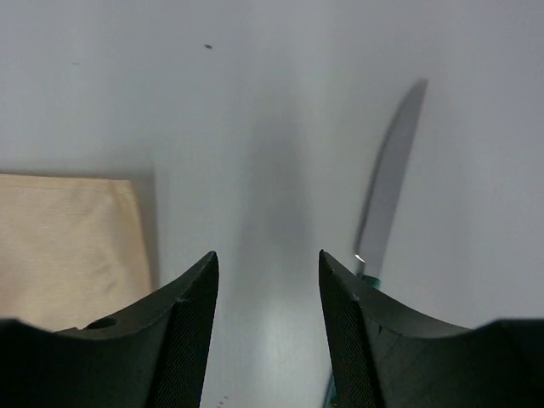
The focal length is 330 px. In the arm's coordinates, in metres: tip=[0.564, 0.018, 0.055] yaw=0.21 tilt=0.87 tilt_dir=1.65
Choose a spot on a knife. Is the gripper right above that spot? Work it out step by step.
Knife: pixel (392, 159)
Spot straight below the gripper: (256, 241)
Error right in the image ≈ 0.081 m
Error up in the image ≈ 0.047 m
Image right, in the arm's axes = (cos(yaw), sin(yaw)) = (cos(0.21), sin(0.21)) = (0.978, 0.208)
Image up, in the arm's axes = (-sin(yaw), cos(yaw)) = (-0.208, 0.978)
Move = error right · image right + error up · image up = 0.081 · (0.978, 0.208) + 0.047 · (-0.208, 0.978) = (0.069, 0.063) m
Target = tip + move = (0.564, 0.018) + (0.069, 0.063) = (0.633, 0.081) m
Distance to move = √(0.069² + 0.063²) = 0.093 m
Lined up (within 0.02 m)? 0.093 ≥ 0.02, so no
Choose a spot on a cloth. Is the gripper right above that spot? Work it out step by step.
Cloth: pixel (74, 267)
Spot straight below the gripper: (256, 241)
Error right in the image ≈ -0.096 m
Error up in the image ≈ -0.011 m
Image right, in the arm's axes = (cos(yaw), sin(yaw)) = (cos(0.21), sin(0.21)) = (0.978, 0.208)
Image up, in the arm's axes = (-sin(yaw), cos(yaw)) = (-0.208, 0.978)
Move = error right · image right + error up · image up = -0.096 · (0.978, 0.208) + (-0.011) · (-0.208, 0.978) = (-0.092, -0.031) m
Target = tip + move = (0.564, 0.018) + (-0.092, -0.031) = (0.472, -0.013) m
Distance to move = √((-0.092)² + (-0.031)²) = 0.097 m
Lined up (within 0.02 m)? 0.097 ≥ 0.02, so no
